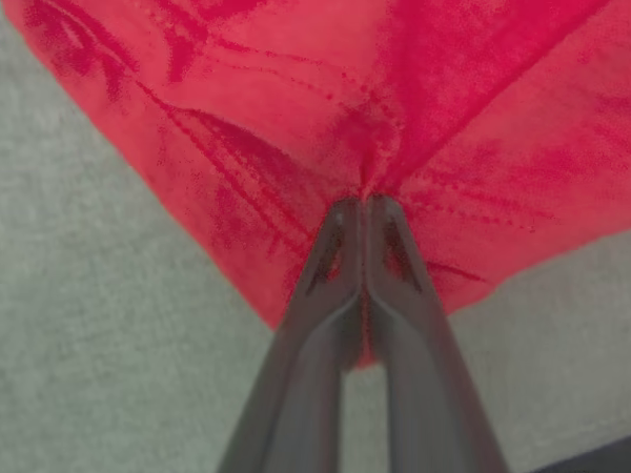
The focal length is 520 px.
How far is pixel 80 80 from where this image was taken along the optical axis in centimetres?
11.4

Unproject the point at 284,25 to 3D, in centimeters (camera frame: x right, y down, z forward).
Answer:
(-0.7, -4.6, 11.0)

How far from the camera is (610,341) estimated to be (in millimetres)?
134

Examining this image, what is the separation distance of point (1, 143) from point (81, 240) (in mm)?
26

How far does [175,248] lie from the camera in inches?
4.82

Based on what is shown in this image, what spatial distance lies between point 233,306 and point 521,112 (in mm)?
81

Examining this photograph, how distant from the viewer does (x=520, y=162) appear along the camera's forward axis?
11.8 centimetres

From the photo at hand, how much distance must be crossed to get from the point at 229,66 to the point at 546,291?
0.312 ft

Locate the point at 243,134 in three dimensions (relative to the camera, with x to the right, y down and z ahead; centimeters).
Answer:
(-1.6, -2.2, 11.3)

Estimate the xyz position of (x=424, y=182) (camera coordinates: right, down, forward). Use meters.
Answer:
(0.025, -0.013, 0.119)

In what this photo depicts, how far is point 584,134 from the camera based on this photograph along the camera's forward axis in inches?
4.60

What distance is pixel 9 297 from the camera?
12.3cm

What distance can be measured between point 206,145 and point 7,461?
0.277 ft

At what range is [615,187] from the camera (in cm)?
12.1

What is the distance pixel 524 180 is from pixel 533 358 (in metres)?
0.048

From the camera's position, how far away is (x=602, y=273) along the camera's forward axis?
129 mm

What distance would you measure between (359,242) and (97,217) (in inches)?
2.43

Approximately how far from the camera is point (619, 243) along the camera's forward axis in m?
0.127
